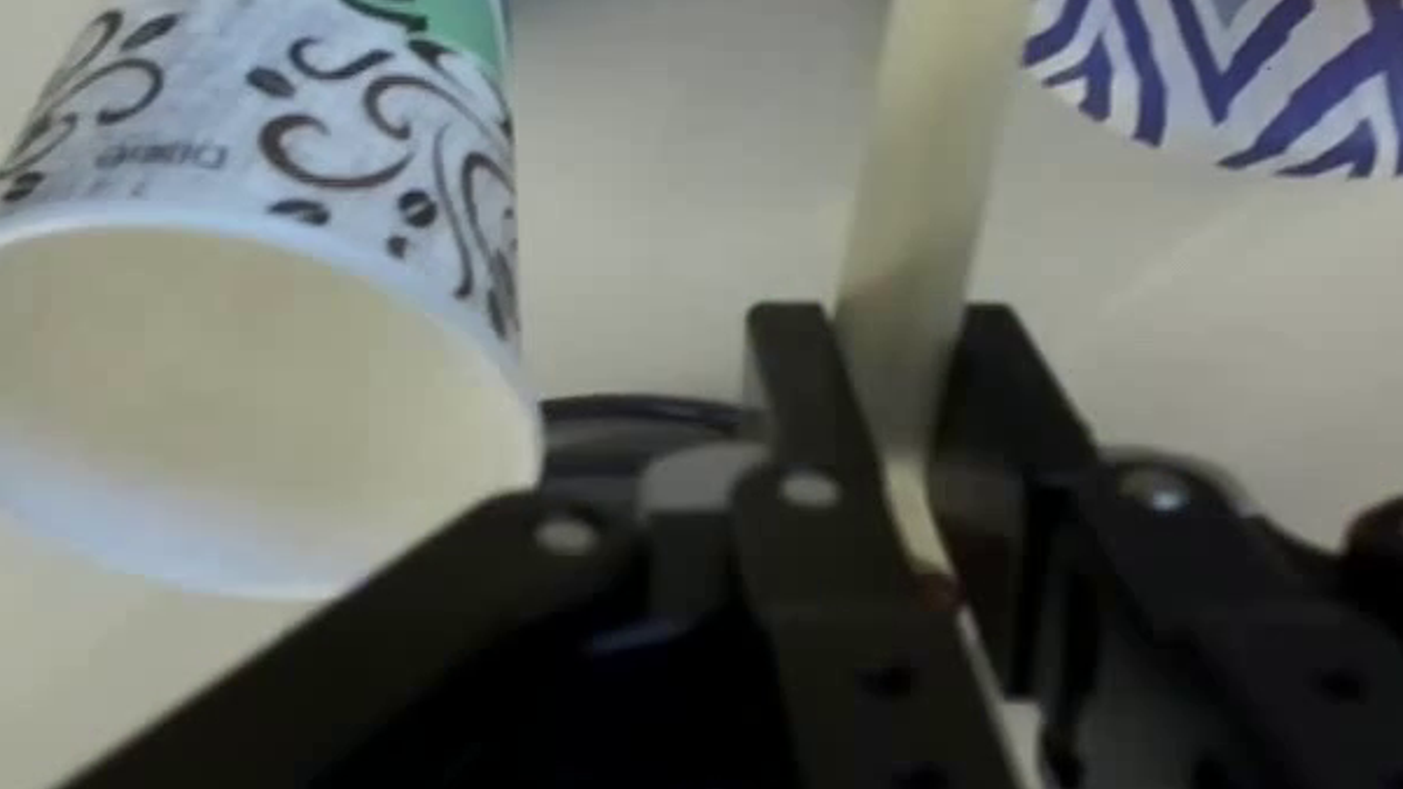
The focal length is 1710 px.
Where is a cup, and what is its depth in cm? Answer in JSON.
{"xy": [208, 376], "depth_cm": 26.9}
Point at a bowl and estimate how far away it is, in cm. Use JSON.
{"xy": [1296, 73], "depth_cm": 29.0}
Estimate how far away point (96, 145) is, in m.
0.217
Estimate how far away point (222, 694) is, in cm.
10.3
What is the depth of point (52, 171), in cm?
21.6
